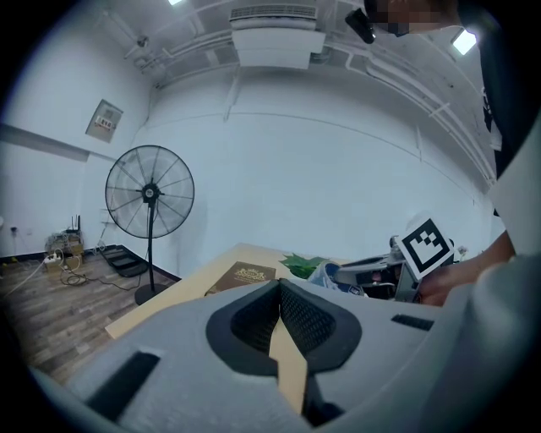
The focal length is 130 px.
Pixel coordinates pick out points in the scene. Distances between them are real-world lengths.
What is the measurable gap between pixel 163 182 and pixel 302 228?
4.231 feet

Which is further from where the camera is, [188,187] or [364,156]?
[364,156]

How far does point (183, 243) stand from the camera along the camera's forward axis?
1230mm

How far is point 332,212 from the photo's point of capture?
1.126m

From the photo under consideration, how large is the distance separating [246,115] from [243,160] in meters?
0.572

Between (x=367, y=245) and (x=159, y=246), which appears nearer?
(x=367, y=245)

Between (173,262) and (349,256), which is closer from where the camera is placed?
(349,256)

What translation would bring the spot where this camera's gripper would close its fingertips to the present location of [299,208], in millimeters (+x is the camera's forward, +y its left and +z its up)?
(1037, -235, 126)

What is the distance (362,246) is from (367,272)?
1.201 meters

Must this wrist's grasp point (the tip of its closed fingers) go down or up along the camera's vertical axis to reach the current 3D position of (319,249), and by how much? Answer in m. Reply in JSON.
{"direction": "down", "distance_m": 0.259}

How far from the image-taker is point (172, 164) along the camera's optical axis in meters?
0.865

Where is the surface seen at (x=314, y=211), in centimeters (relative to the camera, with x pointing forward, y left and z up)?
(113.8, -37.5, 5.0)

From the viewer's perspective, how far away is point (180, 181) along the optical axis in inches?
37.16

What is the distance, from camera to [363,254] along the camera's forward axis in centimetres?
109.7

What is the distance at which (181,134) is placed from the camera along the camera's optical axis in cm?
124.6

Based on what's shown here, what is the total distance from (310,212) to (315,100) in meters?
1.330

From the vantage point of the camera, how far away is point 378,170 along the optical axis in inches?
43.01

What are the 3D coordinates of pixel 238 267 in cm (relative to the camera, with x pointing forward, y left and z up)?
(41.3, 11.8, -17.6)

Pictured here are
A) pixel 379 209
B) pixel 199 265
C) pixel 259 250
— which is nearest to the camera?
pixel 259 250

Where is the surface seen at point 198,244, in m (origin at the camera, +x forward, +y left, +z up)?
(1.217, 0.787, -0.299)

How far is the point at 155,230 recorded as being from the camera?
89.3 centimetres

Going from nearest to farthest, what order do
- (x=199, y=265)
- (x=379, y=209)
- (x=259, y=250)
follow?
1. (x=259, y=250)
2. (x=379, y=209)
3. (x=199, y=265)

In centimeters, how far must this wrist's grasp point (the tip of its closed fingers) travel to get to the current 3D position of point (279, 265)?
63.3

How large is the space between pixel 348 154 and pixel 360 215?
2.060 ft

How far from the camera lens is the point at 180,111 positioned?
4.118 feet

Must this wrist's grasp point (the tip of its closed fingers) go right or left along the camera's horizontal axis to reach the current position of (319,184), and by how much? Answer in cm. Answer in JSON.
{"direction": "right", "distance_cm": 43.0}

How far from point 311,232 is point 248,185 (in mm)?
740
